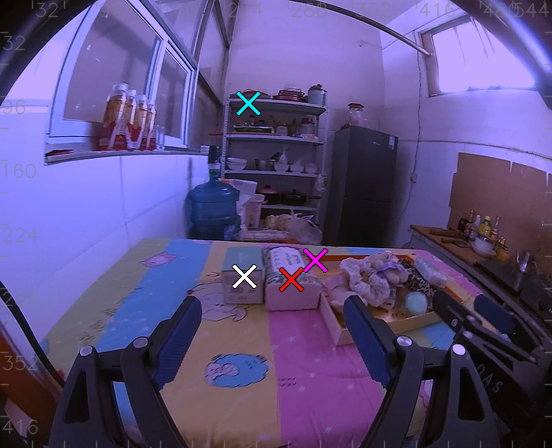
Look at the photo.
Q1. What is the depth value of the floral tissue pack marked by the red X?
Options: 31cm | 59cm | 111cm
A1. 31cm

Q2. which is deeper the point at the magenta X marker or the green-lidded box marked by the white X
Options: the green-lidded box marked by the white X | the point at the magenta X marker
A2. the point at the magenta X marker

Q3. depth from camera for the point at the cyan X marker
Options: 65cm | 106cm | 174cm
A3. 174cm

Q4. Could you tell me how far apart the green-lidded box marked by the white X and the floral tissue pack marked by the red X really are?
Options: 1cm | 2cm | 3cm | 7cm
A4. 7cm

